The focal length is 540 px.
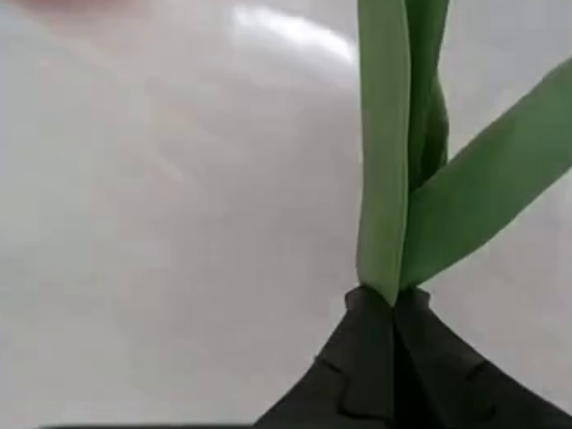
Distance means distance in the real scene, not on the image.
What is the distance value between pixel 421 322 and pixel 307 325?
0.079 m

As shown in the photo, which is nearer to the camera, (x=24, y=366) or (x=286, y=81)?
(x=286, y=81)

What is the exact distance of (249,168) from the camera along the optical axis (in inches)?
6.44

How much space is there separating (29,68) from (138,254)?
0.069 metres

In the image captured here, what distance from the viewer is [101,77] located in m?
0.173

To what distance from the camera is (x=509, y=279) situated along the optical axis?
14.7 centimetres

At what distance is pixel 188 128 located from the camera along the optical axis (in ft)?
0.550

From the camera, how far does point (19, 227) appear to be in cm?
18.4

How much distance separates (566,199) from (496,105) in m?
0.033

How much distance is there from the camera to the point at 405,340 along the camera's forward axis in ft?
0.260

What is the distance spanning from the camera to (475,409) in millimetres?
59

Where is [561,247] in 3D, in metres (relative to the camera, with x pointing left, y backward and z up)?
(-0.077, -0.143, -0.009)

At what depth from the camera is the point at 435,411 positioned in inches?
2.49

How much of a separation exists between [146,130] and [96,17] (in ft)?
0.126

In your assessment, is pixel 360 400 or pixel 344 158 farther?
pixel 344 158

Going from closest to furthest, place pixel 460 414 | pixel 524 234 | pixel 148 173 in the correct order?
pixel 460 414 → pixel 524 234 → pixel 148 173

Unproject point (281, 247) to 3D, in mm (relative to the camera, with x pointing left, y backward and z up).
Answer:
(1, -163, -10)

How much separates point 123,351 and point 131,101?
0.262ft

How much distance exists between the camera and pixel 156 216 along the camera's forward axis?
0.172m

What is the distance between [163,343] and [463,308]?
0.309ft

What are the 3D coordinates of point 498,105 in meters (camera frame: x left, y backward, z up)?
(-0.059, -0.145, 0.031)

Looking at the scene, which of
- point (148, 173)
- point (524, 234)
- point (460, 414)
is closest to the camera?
point (460, 414)

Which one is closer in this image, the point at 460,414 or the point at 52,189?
the point at 460,414
